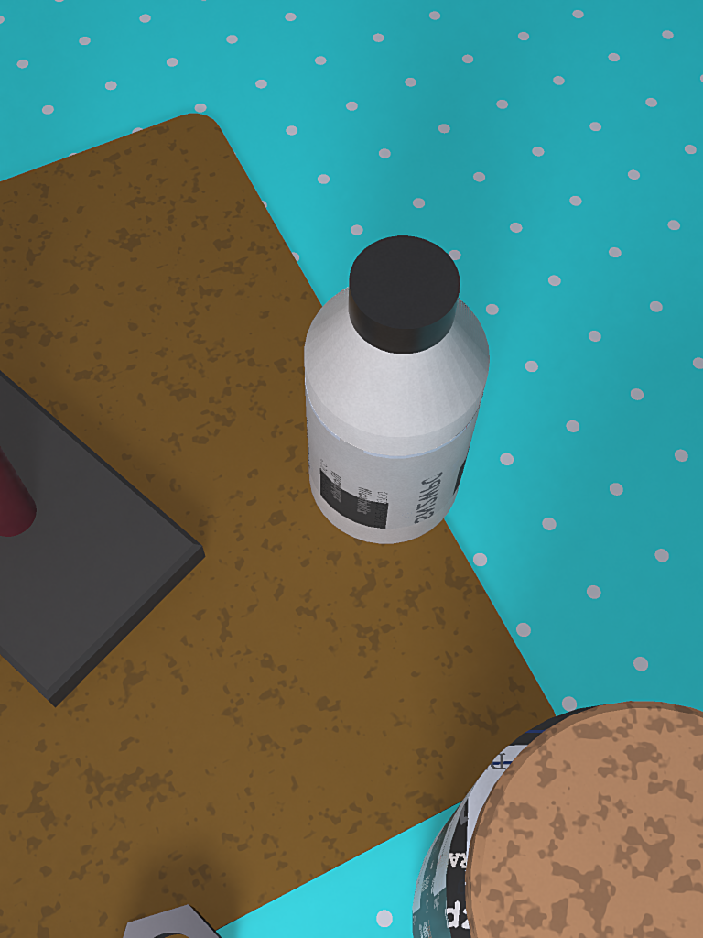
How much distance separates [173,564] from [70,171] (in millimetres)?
189

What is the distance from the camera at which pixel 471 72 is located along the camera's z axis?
500 mm

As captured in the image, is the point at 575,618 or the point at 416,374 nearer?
the point at 416,374

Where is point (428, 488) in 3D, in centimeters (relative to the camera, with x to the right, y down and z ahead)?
(2.5, 0.6, 36.5)

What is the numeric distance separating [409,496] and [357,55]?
239 mm

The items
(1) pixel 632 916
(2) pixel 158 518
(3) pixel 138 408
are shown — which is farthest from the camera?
(3) pixel 138 408

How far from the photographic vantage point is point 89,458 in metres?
0.399

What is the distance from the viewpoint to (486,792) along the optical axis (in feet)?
0.827

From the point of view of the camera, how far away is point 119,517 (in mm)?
390

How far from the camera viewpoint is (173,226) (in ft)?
1.507

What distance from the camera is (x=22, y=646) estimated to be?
37.0 centimetres

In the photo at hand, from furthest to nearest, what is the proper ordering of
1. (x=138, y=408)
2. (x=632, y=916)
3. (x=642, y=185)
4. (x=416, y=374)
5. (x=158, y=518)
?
(x=642, y=185) → (x=138, y=408) → (x=158, y=518) → (x=416, y=374) → (x=632, y=916)

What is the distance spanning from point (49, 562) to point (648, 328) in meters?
0.247

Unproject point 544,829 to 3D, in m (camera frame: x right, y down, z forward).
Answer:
(0.040, 0.075, 0.233)

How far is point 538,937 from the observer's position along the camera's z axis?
22.4 cm

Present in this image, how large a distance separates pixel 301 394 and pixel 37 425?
0.321ft

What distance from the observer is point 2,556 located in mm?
383

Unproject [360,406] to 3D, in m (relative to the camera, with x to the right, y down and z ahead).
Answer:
(0.002, -0.018, 0.321)

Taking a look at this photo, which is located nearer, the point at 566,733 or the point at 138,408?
the point at 566,733

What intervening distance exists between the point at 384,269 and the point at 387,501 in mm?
92

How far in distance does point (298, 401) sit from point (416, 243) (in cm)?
13.1

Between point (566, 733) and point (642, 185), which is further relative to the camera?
point (642, 185)

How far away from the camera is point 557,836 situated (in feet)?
0.761
